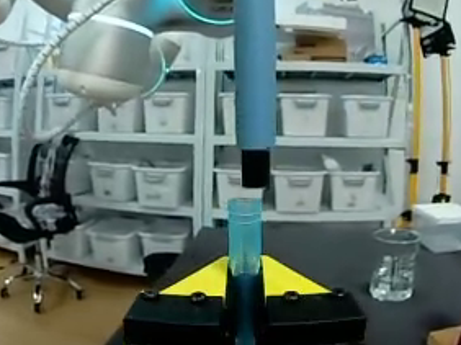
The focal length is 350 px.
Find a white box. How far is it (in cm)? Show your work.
Location: (303, 112)
Opposite edges: (304, 94), (304, 136)
Size in pixels = 136 - 94 = 42 px
True size: about 23.5 cm
Distance from the camera = focal length * true size / size in pixels = 350 * 23.5 / 42 = 195.8 cm
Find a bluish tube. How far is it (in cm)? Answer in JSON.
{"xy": [246, 210], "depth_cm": 10.8}
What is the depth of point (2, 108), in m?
2.074
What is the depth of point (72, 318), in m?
1.444
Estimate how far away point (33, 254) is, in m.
2.100
